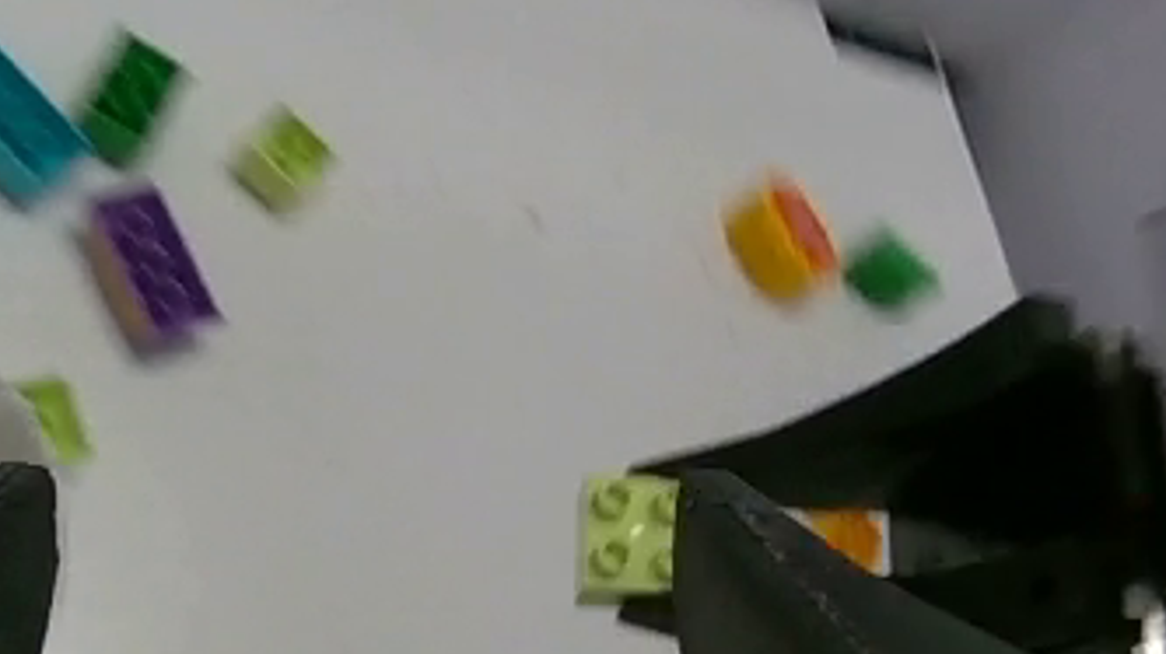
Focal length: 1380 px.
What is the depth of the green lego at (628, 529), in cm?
35.9
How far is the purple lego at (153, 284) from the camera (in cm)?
55.7
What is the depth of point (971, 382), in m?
0.319
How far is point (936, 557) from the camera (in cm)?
33.2
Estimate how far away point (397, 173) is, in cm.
65.3
